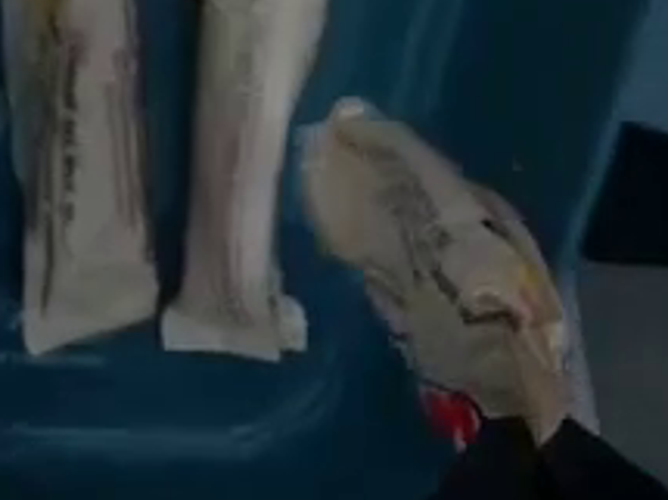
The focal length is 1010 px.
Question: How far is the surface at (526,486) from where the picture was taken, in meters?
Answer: 0.085 m

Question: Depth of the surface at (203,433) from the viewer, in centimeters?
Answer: 22.1 cm

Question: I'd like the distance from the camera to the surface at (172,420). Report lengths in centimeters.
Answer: 21.8 cm

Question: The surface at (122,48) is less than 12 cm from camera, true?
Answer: no

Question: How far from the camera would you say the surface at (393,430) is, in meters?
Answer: 0.215 m

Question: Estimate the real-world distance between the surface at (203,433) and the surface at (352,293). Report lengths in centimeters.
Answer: 4.5 cm

